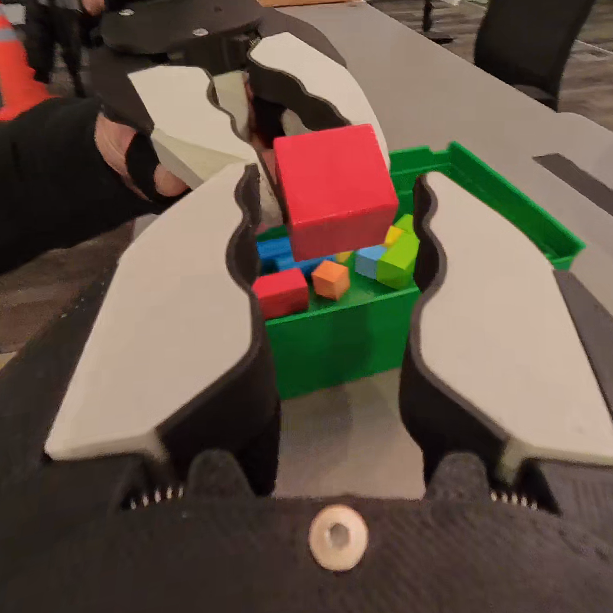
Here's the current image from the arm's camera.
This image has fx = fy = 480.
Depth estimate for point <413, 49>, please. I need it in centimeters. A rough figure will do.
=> It's roughly 113 cm from the lens.
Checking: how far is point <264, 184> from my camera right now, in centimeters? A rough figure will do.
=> 14 cm.
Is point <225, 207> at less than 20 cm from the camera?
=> Yep.
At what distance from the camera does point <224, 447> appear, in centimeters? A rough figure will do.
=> 8 cm.
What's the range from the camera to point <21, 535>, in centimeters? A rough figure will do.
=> About 6 cm.
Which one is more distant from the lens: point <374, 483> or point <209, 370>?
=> point <374, 483>
